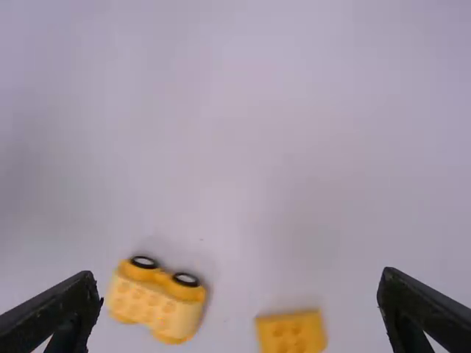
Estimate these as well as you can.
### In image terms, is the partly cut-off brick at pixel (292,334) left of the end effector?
No.

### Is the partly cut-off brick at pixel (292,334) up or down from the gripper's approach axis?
down

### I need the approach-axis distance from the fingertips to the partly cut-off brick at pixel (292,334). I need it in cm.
9.7

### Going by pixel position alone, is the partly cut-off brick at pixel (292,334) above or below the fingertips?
Below.

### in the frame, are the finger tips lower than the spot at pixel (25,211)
Yes.

